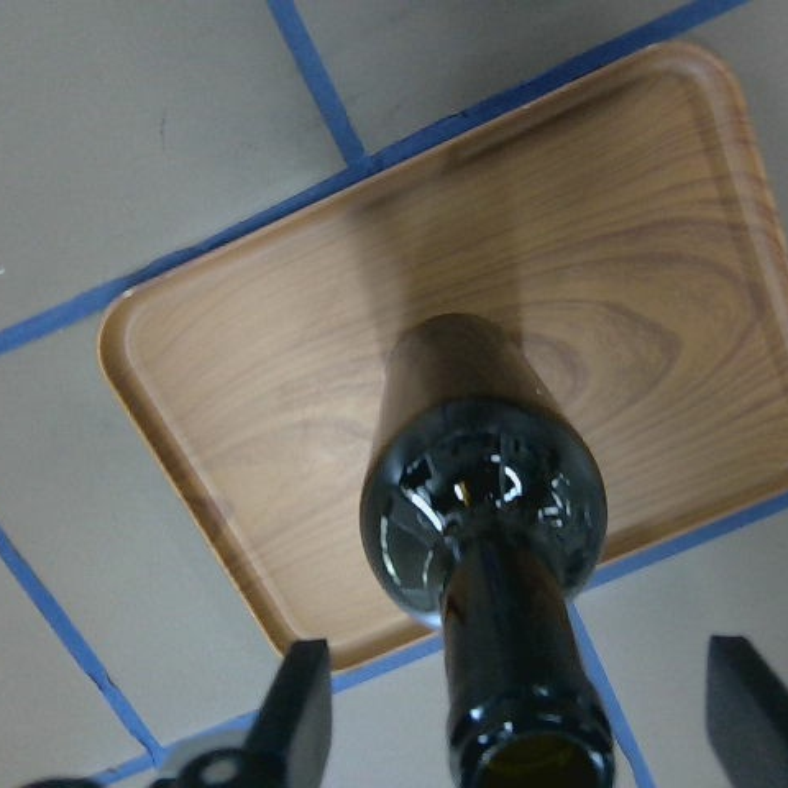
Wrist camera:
The TCP reaches the tray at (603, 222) after a tool-frame translation of 5.5 cm to the right, 11.7 cm up and 20.0 cm forward.
